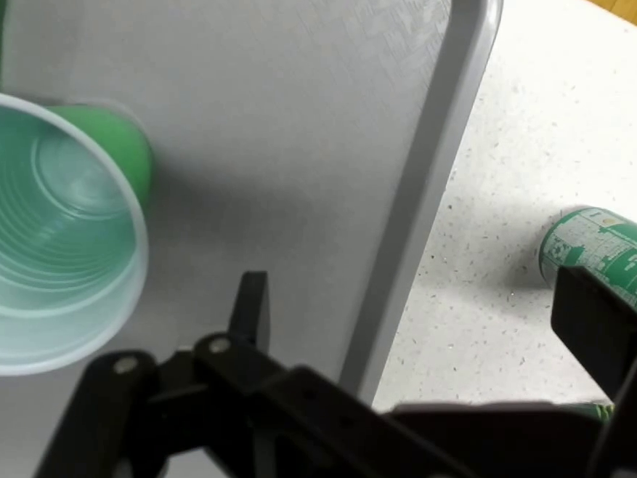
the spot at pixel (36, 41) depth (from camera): 24.8 cm.
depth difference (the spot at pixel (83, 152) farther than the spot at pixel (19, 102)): 12.1 cm.
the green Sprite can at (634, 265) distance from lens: 25.0 cm.
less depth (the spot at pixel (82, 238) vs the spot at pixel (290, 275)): The spot at pixel (82, 238).
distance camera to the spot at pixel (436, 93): 27.6 cm.
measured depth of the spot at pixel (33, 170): 26.2 cm.
